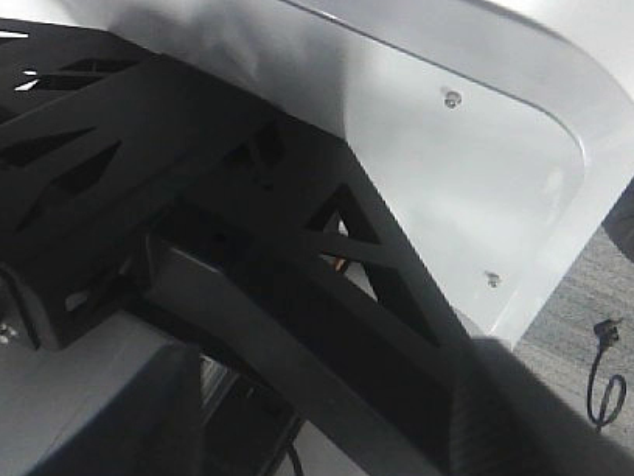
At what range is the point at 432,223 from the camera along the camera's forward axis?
0.49m

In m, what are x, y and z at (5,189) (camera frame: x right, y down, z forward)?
(-0.131, -0.021, 0.329)

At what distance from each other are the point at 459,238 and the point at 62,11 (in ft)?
0.99

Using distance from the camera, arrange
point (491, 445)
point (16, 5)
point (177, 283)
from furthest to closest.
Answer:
point (16, 5) → point (177, 283) → point (491, 445)

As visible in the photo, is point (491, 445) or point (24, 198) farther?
point (24, 198)

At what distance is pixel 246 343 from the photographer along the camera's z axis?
0.38 metres

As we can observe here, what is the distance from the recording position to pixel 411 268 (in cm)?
37.2

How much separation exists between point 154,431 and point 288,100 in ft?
1.28

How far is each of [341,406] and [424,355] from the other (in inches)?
1.62

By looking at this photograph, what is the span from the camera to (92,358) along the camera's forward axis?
1.337 ft

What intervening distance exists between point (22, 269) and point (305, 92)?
21.8cm

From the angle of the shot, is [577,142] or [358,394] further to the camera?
[577,142]

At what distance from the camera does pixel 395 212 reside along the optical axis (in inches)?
19.73

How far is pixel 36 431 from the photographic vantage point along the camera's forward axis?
1.258ft

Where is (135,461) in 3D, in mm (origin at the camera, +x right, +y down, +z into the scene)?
(-20, 25, 89)

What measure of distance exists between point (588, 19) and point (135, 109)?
314 mm

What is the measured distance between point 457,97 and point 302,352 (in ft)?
0.53

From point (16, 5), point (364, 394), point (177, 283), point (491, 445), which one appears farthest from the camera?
point (16, 5)

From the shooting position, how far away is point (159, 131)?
41.2 centimetres

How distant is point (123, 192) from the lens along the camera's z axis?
35.7 cm

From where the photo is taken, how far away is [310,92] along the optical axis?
0.46 m

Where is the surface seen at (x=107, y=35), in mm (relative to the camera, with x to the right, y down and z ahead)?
(-136, -132, 504)

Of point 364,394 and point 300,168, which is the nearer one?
point 364,394
